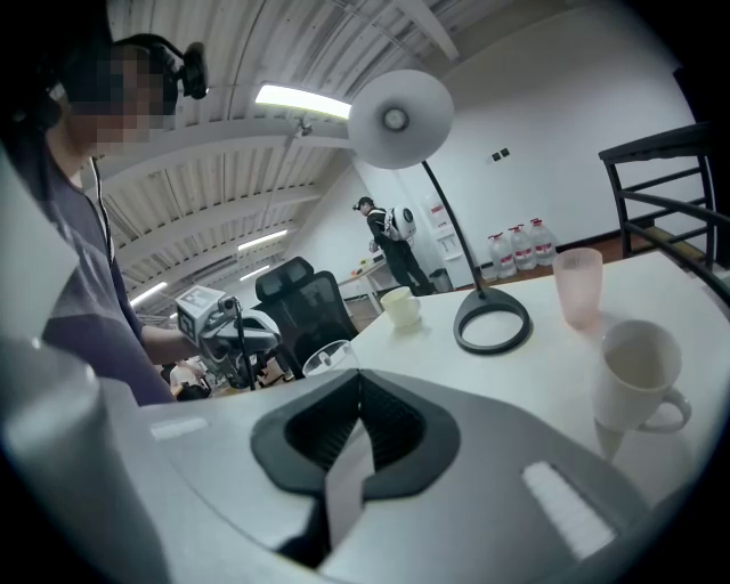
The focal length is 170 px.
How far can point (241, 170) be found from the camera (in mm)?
1904

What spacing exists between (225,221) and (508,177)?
4.085m

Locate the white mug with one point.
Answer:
(640, 371)

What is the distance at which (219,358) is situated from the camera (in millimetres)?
227

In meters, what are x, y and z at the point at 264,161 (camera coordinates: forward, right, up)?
(2.009, -1.456, 1.855)

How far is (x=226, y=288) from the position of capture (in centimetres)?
401.1

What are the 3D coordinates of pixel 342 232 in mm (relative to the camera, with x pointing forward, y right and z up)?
(3535, -414, 1150)

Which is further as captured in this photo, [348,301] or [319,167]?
[348,301]

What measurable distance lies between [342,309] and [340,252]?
2.982 meters

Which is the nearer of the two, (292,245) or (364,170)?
(364,170)

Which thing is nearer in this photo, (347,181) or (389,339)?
(389,339)

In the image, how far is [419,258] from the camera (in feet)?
8.705

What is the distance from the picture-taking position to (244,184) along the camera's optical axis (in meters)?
2.218

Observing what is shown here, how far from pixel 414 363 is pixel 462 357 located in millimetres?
92

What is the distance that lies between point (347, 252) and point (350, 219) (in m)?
0.735

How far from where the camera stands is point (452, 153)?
169.7 centimetres

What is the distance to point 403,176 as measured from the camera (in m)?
2.233

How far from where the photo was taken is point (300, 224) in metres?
4.339
